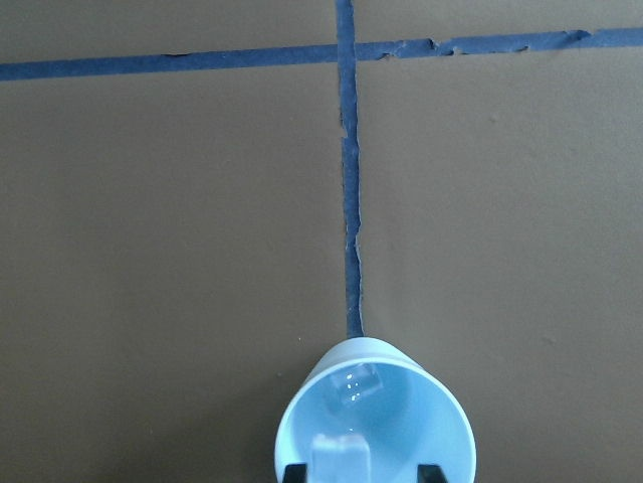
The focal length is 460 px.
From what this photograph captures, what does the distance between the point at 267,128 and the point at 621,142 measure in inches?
7.64

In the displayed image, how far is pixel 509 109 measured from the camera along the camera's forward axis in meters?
0.255

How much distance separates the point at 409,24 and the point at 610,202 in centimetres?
14.7

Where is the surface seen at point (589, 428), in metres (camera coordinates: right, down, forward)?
(0.147, 0.104, 0.256)

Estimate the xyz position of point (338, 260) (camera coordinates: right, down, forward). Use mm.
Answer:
(9, 11, 260)

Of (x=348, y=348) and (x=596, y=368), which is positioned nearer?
(x=348, y=348)

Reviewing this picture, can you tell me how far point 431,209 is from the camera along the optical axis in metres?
0.258

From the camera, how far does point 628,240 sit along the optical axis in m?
0.253

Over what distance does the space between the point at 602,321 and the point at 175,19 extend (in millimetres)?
291

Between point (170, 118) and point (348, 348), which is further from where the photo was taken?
point (170, 118)

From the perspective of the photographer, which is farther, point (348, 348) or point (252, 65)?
point (252, 65)

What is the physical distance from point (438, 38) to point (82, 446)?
30.7 centimetres

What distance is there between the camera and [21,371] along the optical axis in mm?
270

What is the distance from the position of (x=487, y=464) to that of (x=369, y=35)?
0.810 ft

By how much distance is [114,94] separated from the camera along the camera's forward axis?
0.264 metres

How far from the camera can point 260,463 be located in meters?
0.264

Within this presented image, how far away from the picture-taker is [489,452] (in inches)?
10.18

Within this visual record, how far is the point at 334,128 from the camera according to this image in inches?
10.20

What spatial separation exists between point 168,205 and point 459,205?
0.537 feet

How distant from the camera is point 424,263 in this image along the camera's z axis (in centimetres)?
25.8

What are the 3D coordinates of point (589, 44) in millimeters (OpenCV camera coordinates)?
(145, -106, 252)
